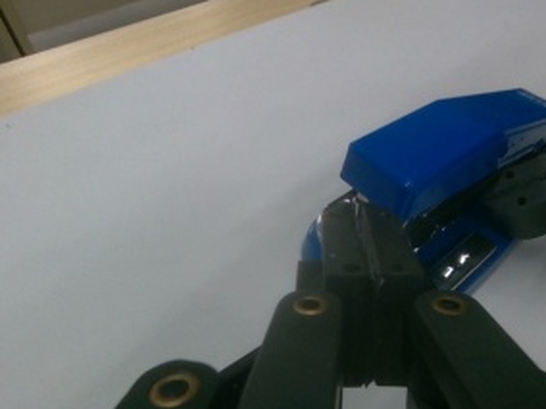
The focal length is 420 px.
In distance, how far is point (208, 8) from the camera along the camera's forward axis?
0.361m

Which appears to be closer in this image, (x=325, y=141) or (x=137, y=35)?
(x=325, y=141)

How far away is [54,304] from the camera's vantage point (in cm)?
15.0

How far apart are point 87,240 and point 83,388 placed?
0.058 metres

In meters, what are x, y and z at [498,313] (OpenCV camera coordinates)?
(0.079, 0.038, 0.138)

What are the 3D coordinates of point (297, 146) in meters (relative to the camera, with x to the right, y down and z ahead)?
(0.012, -0.028, 0.202)

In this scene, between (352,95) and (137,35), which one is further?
(137,35)

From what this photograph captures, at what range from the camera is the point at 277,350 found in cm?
6.1

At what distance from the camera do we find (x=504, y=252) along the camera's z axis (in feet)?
0.476

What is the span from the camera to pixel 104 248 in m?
0.165

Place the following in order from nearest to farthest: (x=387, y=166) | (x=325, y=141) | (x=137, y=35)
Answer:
1. (x=387, y=166)
2. (x=325, y=141)
3. (x=137, y=35)

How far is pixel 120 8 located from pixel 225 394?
1.505 m

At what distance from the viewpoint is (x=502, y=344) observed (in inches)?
2.25

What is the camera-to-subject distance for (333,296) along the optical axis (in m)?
0.072

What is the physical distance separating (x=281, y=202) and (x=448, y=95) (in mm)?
125

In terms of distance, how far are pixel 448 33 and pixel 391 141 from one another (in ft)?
0.698

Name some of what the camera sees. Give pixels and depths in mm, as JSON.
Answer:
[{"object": "stapler", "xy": [456, 150], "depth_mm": 112}]

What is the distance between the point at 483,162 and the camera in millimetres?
119
